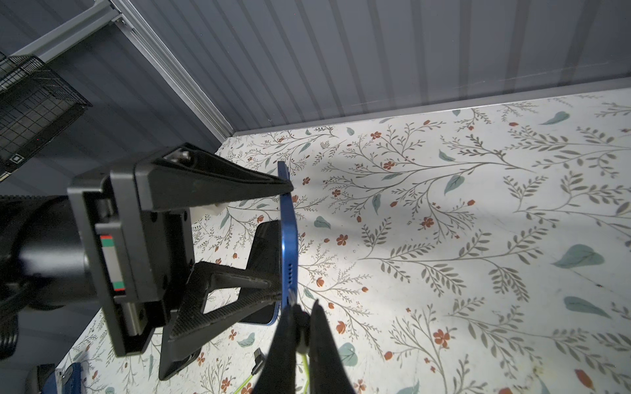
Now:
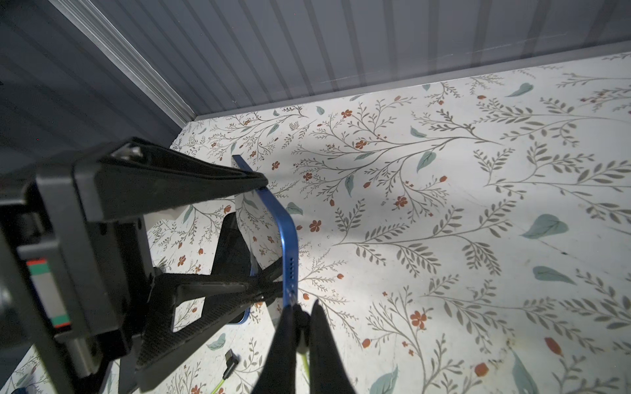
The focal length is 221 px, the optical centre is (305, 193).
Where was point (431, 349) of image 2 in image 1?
[454, 368]
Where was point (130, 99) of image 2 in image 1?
[181, 116]
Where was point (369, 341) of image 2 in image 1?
[391, 354]
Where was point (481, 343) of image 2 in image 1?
[506, 367]
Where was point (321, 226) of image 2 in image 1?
[348, 241]
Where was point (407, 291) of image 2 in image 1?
[430, 309]
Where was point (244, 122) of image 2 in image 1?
[278, 139]
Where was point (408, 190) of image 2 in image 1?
[435, 212]
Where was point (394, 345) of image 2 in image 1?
[416, 361]
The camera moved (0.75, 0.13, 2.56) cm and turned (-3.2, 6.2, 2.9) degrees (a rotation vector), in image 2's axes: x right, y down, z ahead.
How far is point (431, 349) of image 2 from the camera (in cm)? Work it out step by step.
Match in image 1: (454, 368)
Lens distortion: small, but non-square pixels can throw off triangulation
Depth: about 18.3 cm
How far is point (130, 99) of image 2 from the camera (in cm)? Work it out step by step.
Match in image 1: (181, 116)
Lens distortion: small
Corrected for the turn = (181, 116) rotated by (3.2, -6.2, -2.9) degrees = (140, 103)
Shift in x = 140 - 130 = 10 px
Pixels from centre = 140 - 305 = -165 px
Depth = (focal length * move right - pixels from centre * move ahead) / shift = (221 * 0.75 - (-165) * 2.56) / 10 = (165.75 - (-422.4)) / 10 = 588.15 / 10 = 58.8 cm
